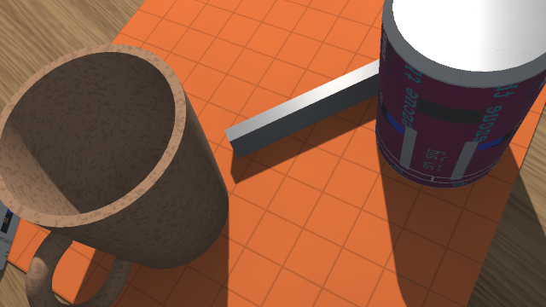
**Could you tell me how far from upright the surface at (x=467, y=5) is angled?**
90°

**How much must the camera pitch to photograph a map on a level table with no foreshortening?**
28°

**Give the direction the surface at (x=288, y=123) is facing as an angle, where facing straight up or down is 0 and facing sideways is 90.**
90°

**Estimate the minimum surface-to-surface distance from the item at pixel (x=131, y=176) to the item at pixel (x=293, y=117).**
13 millimeters

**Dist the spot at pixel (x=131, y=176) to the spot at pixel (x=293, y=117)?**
109 millimeters

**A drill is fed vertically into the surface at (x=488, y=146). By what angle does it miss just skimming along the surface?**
0°

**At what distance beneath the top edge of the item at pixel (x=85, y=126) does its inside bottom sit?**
100 millimeters

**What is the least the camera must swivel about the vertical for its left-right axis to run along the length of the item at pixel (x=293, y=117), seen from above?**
23°

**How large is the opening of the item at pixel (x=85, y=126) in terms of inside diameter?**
80 millimeters

